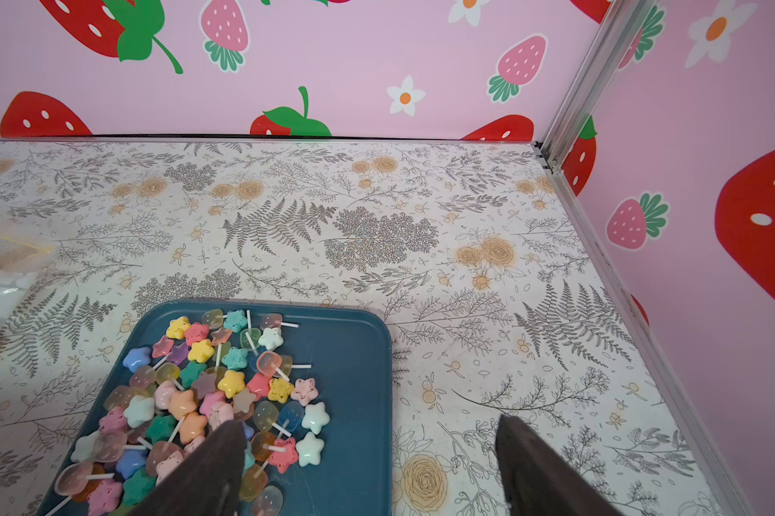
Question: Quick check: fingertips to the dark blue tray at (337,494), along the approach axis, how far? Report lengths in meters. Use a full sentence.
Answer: The approach-axis offset between the TCP and the dark blue tray at (337,494) is 0.083 m.

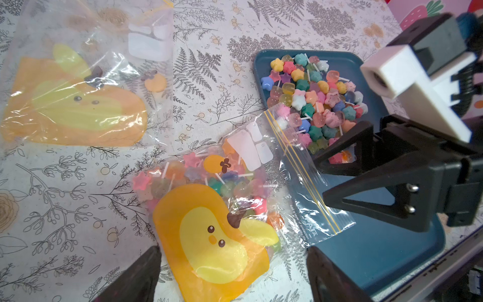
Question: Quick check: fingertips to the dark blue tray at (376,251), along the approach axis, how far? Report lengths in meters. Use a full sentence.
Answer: The approach-axis offset between the TCP and the dark blue tray at (376,251) is 0.102 m.

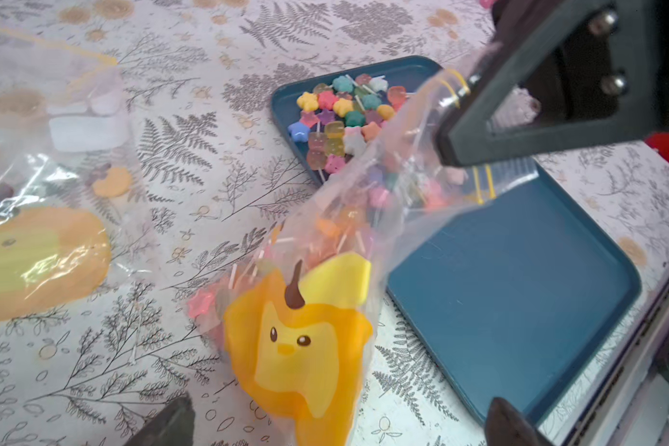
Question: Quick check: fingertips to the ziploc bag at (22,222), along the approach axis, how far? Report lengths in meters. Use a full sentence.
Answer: The approach-axis offset between the TCP and the ziploc bag at (22,222) is 0.150 m.

